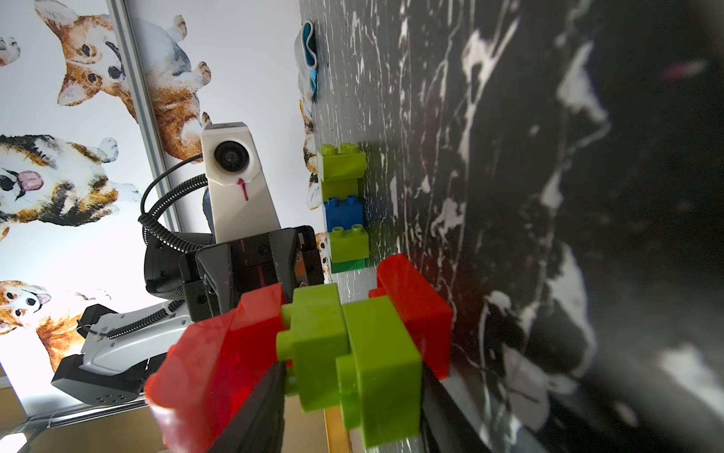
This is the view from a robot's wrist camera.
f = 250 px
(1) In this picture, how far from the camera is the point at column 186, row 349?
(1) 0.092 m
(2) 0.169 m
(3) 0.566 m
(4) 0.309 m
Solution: (1) 0.092 m
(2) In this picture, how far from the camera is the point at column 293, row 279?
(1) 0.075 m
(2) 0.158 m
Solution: (2) 0.158 m
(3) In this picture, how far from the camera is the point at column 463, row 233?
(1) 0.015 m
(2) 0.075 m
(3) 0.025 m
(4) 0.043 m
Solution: (2) 0.075 m
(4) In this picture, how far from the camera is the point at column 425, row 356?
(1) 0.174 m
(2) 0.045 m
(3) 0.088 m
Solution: (3) 0.088 m
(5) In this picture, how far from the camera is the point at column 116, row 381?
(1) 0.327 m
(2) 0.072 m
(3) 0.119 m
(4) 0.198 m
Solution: (1) 0.327 m
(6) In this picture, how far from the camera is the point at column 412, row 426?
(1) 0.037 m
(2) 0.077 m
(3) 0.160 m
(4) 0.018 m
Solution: (2) 0.077 m
